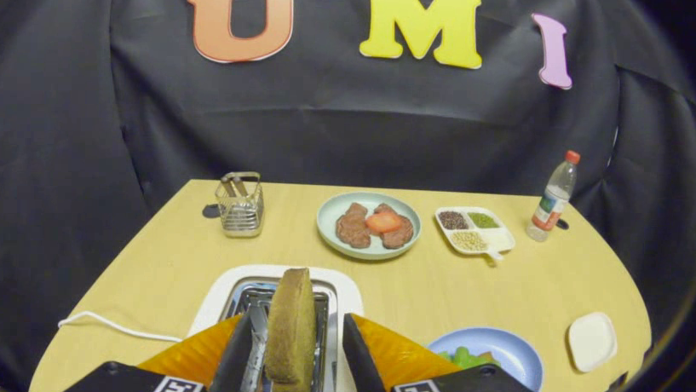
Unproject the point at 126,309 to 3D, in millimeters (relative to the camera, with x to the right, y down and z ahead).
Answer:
(-332, 205, 280)

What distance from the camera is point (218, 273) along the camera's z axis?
39.1 cm

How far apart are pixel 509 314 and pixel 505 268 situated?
12.2cm

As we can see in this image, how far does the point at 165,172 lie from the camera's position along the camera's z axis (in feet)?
2.347

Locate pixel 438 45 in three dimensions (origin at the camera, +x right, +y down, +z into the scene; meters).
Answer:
(0.262, -0.463, 0.606)

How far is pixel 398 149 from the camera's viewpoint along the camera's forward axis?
75.1 centimetres

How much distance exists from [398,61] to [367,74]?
0.312 feet

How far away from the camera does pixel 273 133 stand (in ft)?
2.305

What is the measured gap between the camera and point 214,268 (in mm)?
401

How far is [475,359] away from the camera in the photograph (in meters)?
0.252

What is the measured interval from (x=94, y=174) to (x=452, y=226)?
0.944m

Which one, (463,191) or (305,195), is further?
(463,191)

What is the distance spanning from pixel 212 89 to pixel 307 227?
495 millimetres

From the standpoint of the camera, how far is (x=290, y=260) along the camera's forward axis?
0.440m

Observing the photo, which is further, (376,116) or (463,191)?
(463,191)

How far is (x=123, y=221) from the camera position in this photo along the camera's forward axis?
25.77 inches

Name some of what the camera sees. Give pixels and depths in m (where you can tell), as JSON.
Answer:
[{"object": "blue plate", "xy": [509, 354], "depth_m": 0.259}, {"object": "leafy greens", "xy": [463, 357], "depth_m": 0.254}, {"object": "bread slice", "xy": [292, 336]}, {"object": "counter", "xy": [440, 295], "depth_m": 0.387}]

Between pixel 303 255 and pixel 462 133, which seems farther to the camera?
pixel 462 133
